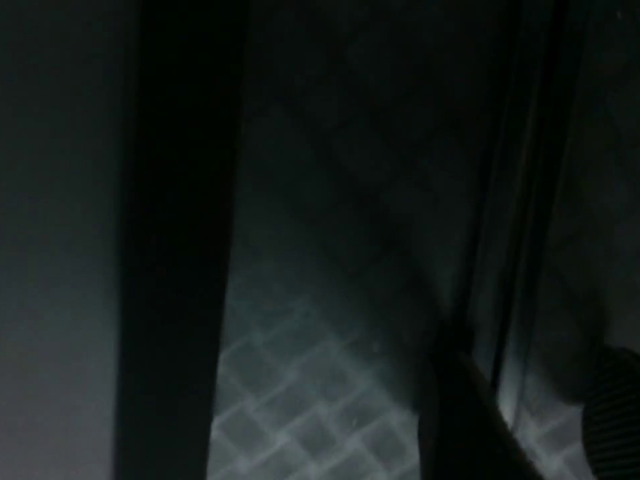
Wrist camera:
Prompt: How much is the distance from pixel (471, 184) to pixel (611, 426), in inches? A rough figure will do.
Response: 2 in

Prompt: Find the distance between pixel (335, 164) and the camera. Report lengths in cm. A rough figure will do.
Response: 11 cm

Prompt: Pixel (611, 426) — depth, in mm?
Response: 108 mm

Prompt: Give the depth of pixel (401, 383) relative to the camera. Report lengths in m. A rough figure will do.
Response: 0.12 m

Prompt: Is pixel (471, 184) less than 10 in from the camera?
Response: yes

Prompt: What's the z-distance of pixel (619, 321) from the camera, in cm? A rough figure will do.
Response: 12 cm

